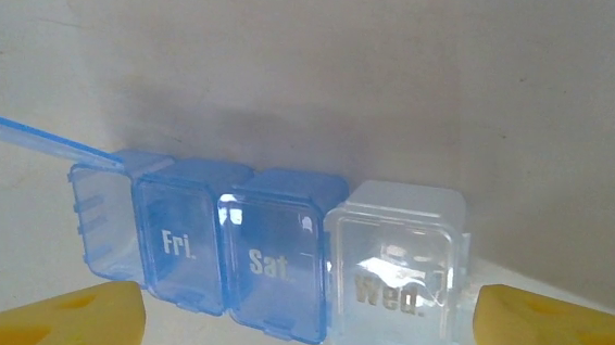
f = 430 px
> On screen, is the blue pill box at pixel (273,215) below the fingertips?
no
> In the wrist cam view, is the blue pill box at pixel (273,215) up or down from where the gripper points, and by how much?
up: 1.3 centimetres
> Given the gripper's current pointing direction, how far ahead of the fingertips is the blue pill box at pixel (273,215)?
1.5 centimetres
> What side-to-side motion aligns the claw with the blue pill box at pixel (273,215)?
left: 0.9 centimetres
